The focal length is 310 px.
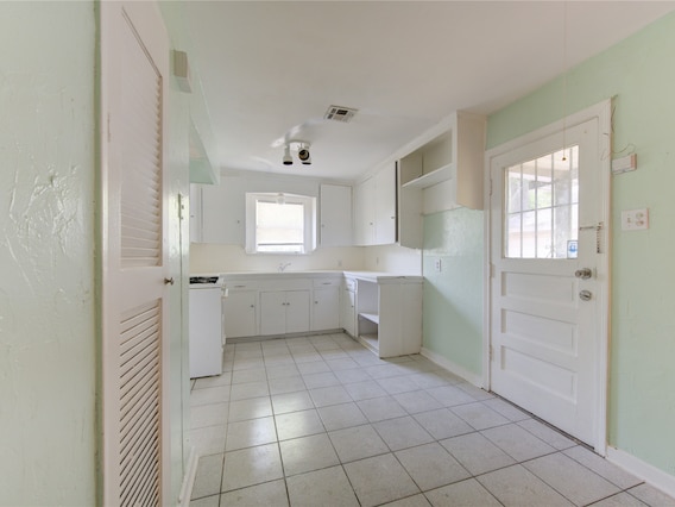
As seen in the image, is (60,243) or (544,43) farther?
(544,43)

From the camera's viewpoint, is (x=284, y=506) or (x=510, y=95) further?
(x=510, y=95)

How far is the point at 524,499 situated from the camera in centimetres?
150

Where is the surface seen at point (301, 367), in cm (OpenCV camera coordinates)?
(-38, 119, 324)

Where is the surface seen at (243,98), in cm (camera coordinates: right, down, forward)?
(-72, -119, 239)

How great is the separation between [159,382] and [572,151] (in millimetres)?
2607

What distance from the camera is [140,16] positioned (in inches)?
34.5

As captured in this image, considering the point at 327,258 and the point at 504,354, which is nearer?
the point at 504,354

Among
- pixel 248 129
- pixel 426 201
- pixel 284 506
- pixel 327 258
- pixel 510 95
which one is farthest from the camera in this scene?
pixel 327 258

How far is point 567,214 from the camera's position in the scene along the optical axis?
2.03 metres

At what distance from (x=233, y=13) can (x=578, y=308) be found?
2.61 meters

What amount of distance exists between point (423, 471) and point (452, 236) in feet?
6.85

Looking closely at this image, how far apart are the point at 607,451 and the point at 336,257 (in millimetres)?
3979

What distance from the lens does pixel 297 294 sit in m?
4.37

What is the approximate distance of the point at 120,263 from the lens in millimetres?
762

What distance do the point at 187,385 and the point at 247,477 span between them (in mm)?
594

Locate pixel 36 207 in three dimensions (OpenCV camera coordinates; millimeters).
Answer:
(-462, -70, 482)

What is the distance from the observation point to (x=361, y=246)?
17.6 feet

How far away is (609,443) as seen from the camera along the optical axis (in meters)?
1.77

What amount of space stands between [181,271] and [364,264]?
4.05 meters

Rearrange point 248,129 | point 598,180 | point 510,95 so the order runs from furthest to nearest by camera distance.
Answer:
point 248,129 > point 510,95 > point 598,180

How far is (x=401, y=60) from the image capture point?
1.91 meters

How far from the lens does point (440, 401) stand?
2.46 meters
